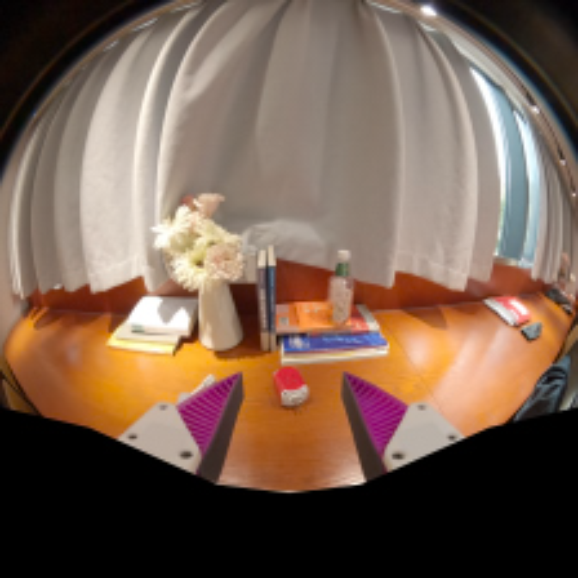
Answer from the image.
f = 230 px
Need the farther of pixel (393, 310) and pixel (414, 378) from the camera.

pixel (393, 310)

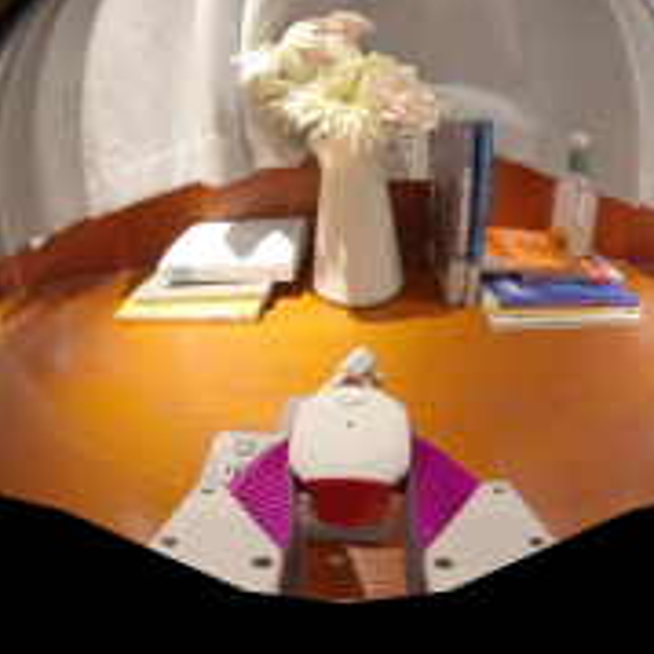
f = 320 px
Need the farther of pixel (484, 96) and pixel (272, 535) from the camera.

pixel (484, 96)

